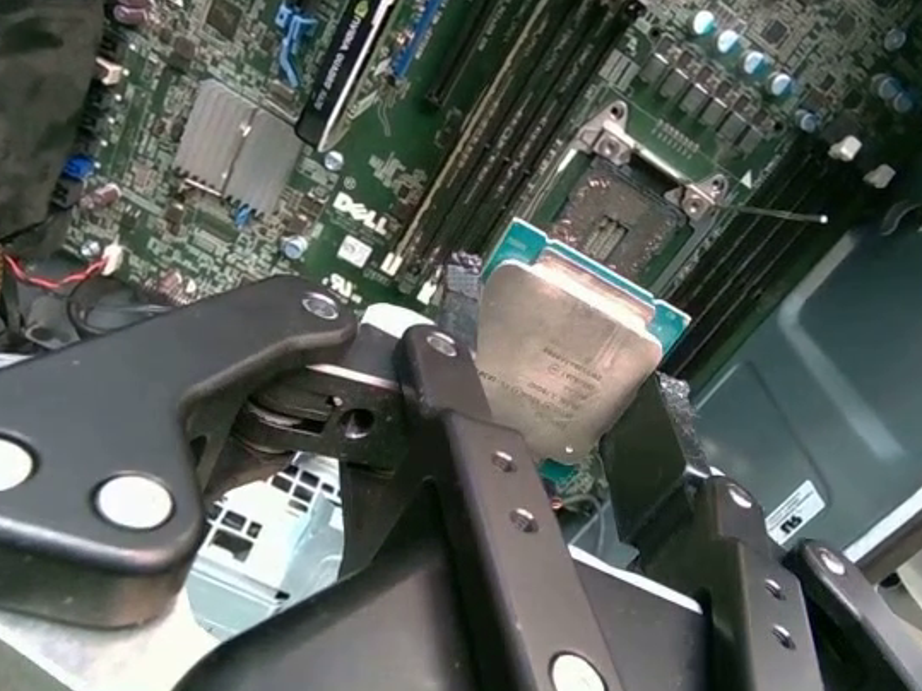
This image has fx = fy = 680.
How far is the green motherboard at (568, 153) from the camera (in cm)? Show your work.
Physical size ~ 35.5 cm
Edge pixels: (96, 153), (907, 153)
Apparent size = 907 - 96 = 811 px
Distance from the camera = focal length * physical size / apparent size = 680 * 35.5 / 811 = 29.8 cm
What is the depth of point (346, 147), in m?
0.295
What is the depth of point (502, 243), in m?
0.136
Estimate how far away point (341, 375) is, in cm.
9.8
